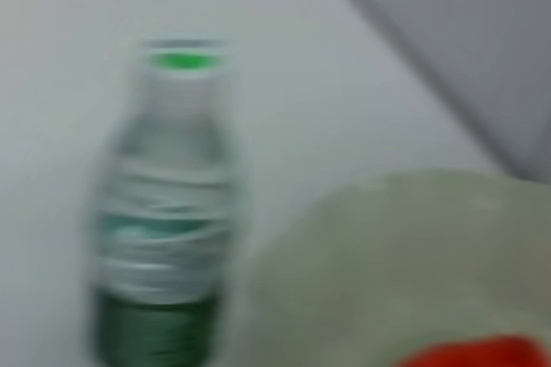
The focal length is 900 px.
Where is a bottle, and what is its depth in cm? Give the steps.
Location: (166, 208)
Endpoints: (94, 225), (234, 235)
Apparent size = sqrt((234 - 94)^2 + (235 - 225)^2) = 140 px
Actual size: about 5.2 cm
Distance = focal length * actual size / apparent size = 900 * 5.2 / 140 = 33.4 cm
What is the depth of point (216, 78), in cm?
29.3
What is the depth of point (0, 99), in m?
0.56
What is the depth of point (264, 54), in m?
0.62
